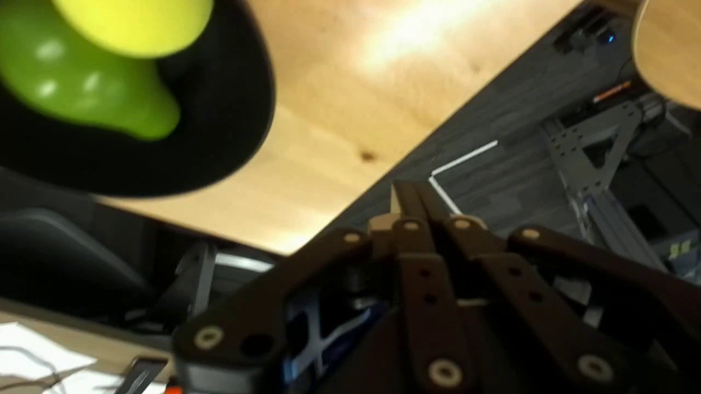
Q1. How far from the point at 237,125 is the point at 358,253 in centimeters?
A1. About 15.6 centimeters

Q2. how about the point at 248,40, is it farther than 30 centimeters from the camera
A2. No

Q3. Estimate how far the point at 248,40 lies from the point at 296,160 in the physical scene. Measure in centimeters.
A3. About 12.0 centimeters

Q4. So how far is the point at 609,375 from the point at 281,198 in centimeters?
A4. About 29.4 centimeters

